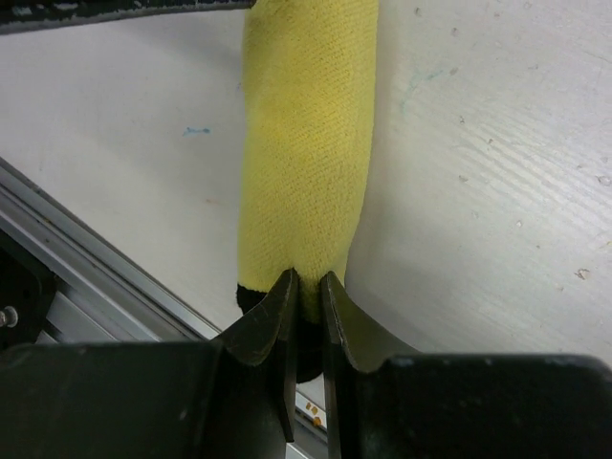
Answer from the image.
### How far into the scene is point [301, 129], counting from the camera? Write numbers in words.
Fourteen centimetres.

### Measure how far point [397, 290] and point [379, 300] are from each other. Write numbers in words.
One centimetre.

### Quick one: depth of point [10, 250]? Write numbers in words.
Twenty-three centimetres.

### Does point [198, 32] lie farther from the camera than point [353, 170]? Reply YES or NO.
YES.

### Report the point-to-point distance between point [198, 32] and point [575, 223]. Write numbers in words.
Nineteen centimetres.

